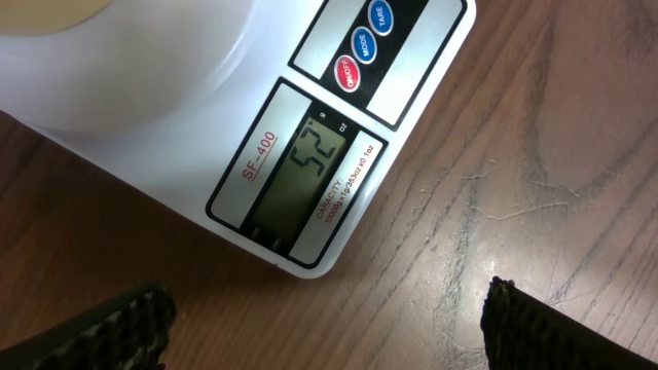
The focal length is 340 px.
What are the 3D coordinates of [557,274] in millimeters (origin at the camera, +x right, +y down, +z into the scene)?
(115, 45, 168)

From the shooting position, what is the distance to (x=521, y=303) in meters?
0.082

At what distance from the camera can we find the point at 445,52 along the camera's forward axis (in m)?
0.150

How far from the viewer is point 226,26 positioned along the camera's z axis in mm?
128

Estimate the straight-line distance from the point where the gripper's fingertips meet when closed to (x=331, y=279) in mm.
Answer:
74

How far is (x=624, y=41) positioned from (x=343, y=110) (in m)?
0.148

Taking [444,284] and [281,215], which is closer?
[281,215]

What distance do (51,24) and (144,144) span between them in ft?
0.169

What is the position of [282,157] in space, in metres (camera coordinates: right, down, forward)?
(-0.022, -0.012, 0.146)

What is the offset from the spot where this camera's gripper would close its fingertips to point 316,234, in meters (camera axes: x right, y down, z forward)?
(-0.006, -0.012, 0.056)

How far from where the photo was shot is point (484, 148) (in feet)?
0.547

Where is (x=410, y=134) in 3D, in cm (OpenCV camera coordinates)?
(3.9, -2.6, 16.6)

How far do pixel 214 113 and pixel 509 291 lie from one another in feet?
0.412

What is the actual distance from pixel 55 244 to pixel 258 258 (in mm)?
104

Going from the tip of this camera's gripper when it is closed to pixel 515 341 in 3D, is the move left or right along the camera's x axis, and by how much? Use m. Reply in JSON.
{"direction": "right", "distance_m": 0.048}

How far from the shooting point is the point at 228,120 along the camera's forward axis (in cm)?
14.3

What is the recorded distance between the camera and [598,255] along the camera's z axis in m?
0.168

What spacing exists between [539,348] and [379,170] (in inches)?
3.62

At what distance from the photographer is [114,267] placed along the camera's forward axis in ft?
0.551

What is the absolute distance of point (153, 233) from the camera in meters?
0.168

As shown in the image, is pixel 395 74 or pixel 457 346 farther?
pixel 457 346

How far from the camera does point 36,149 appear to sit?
6.55 inches

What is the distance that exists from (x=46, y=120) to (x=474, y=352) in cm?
21.9

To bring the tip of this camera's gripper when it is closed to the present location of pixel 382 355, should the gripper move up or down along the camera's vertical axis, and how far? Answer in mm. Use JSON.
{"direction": "down", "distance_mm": 53}

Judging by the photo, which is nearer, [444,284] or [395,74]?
[395,74]
